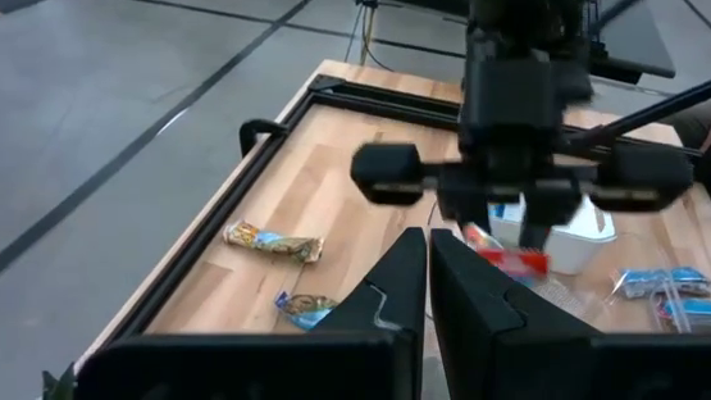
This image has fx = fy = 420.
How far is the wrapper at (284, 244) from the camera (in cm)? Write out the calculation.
Real size: about 13.2 cm
Opposite edges: (225, 230), (321, 253)
Size in pixels = sqrt((321 - 225)^2 + (253 - 230)^2) = 99 px
Distance from the camera = focal length * real size / size in pixels = 420 * 13.2 / 99 = 56.0 cm
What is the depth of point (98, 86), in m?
2.323
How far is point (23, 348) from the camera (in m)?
1.237
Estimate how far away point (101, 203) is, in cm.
168.8
